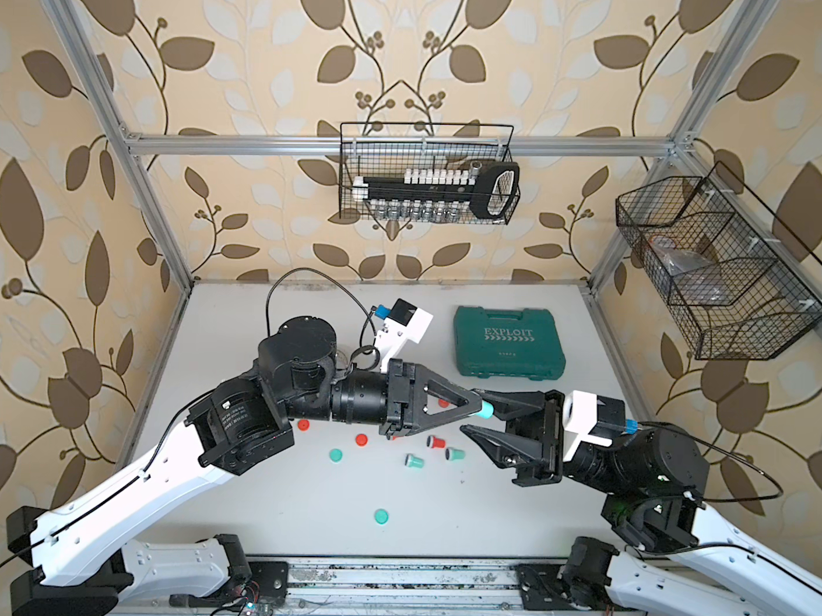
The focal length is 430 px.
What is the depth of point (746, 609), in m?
0.526
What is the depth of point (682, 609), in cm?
56.2
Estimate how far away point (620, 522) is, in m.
0.477
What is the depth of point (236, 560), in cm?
65.8
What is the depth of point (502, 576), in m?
0.772
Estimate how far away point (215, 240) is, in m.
1.160
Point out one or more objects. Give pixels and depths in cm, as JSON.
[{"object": "plastic bag in basket", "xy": [695, 275], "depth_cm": 70.7}]
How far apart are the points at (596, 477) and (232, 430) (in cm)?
39.1
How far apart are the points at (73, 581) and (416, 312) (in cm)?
42.2
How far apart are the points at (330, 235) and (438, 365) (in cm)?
44.2
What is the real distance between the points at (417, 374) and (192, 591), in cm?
47.5
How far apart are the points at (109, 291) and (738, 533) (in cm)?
109.1
